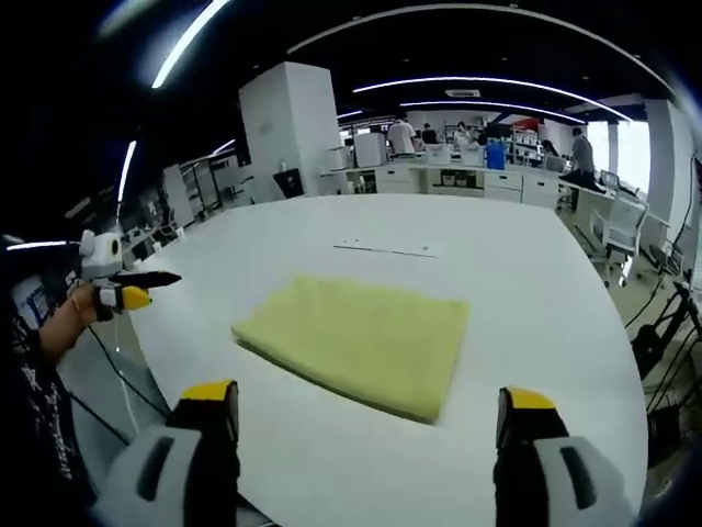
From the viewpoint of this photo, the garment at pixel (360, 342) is 34.3 centimeters away.
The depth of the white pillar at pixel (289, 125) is 232.6 centimeters.
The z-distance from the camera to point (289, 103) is 215.1 centimeters.
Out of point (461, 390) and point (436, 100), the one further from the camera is point (436, 100).
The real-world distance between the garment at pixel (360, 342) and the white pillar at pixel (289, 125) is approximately 299.0 centimeters.
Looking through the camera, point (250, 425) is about 23.5 centimeters away.
